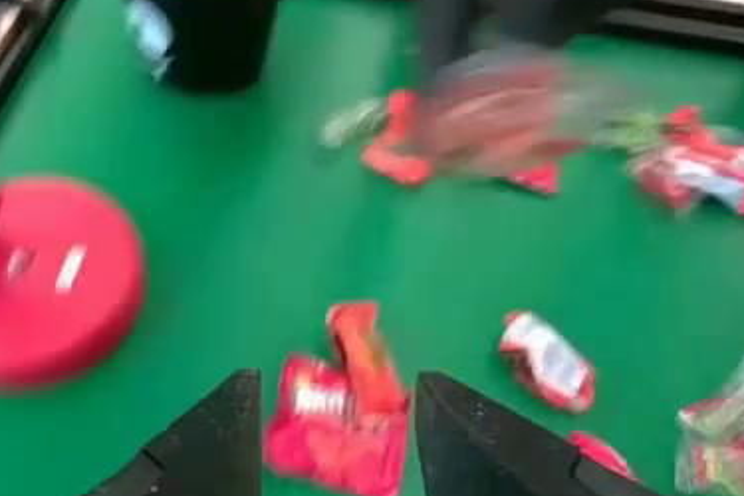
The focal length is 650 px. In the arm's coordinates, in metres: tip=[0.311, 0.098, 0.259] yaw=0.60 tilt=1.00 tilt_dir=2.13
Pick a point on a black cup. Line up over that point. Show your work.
Black cup: pixel (209, 4)
Spot straight below the gripper: below the picture
Error right in the picture ~ -0.054 m
Error up in the picture ~ 0.386 m
Picture right, in the arm's axes = (cos(yaw), sin(yaw)) = (cos(0.60), sin(0.60)) = (0.825, 0.565)
Picture up, in the arm's axes = (-sin(yaw), cos(yaw)) = (-0.565, 0.825)
Move = error right * picture right + error up * picture up = -0.054 * (0.825, 0.565) + 0.386 * (-0.565, 0.825) = (-0.263, 0.288) m
Target = tip + move = (0.311, 0.098) + (-0.263, 0.288) = (0.048, 0.386) m
Length of the move = sqrt((-0.263)**2 + 0.288**2) = 0.390 m
Lined up before the move (within 0.02 m)? 0.390 >= 0.02, so no
